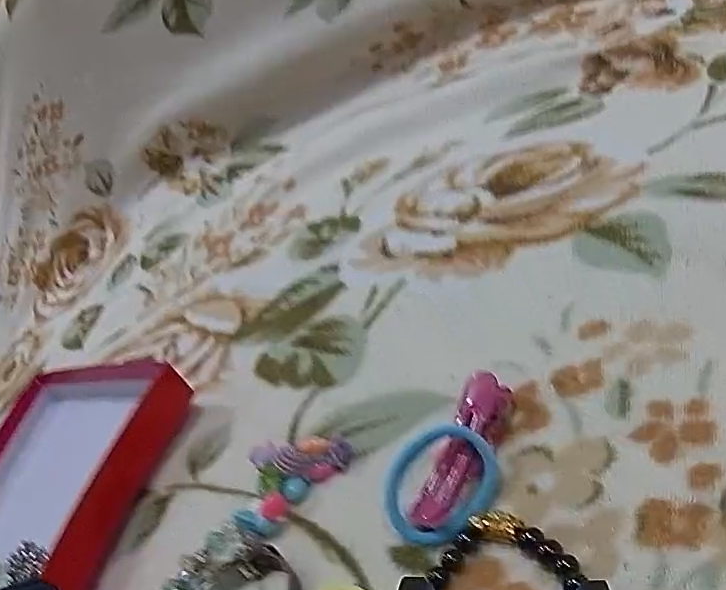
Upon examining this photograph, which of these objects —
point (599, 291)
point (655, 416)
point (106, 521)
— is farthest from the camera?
point (106, 521)

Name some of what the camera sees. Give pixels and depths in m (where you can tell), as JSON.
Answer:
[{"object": "pink hair clip", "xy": [461, 451], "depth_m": 0.202}, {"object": "red box", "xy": [79, 472]}]

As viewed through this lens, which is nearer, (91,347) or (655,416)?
(655,416)

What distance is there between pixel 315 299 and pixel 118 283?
336mm

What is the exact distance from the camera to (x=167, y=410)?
32.2cm

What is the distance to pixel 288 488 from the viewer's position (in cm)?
24.2

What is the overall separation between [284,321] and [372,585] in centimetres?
19.6

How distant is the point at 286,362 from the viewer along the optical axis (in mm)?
325

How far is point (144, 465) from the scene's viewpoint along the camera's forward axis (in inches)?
12.01

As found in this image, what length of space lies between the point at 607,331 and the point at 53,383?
1.344 feet

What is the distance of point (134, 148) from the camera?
63.2 centimetres

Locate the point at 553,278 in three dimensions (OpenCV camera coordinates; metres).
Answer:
(0.079, -0.008, 0.251)

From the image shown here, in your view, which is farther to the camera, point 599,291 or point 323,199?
point 323,199

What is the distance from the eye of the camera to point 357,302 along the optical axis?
0.326 meters

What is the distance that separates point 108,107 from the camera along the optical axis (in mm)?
625

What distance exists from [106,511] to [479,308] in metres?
0.209

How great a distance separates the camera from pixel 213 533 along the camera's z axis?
9.93 inches

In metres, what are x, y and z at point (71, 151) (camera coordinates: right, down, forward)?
(-0.345, -0.182, 0.658)
